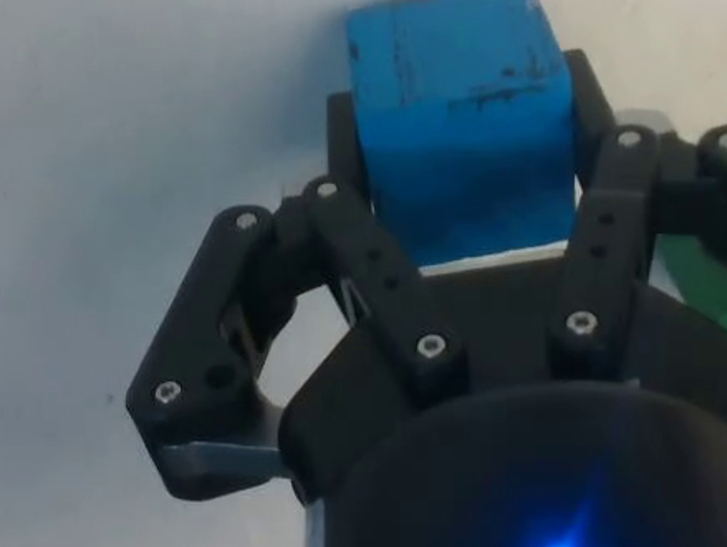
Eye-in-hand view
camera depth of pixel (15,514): 15.9 inches
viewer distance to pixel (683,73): 11.8 inches
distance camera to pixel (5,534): 16.2 inches
